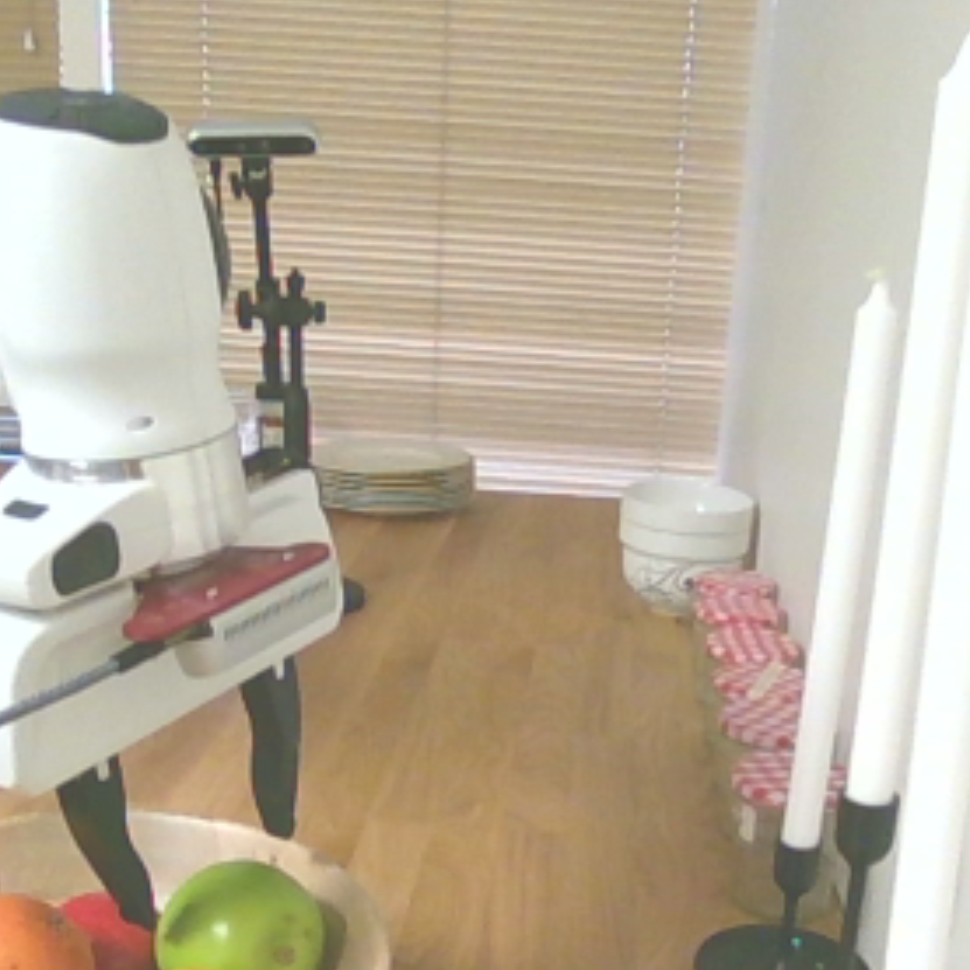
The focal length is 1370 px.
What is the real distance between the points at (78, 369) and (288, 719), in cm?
21.2
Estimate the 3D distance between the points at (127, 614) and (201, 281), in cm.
13.9
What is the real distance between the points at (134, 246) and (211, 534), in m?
0.116
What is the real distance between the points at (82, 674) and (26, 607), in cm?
4.4
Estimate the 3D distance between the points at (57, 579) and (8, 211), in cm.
13.4
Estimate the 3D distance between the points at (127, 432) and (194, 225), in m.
0.083
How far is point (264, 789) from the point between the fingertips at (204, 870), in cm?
4.8
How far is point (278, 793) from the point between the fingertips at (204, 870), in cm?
5.0
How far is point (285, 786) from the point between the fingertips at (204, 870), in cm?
5.5
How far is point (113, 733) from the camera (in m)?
0.573
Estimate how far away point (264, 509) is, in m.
0.616
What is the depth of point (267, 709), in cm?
65.4
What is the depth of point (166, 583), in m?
0.566
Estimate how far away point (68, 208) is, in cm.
49.2
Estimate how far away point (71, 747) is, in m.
0.556
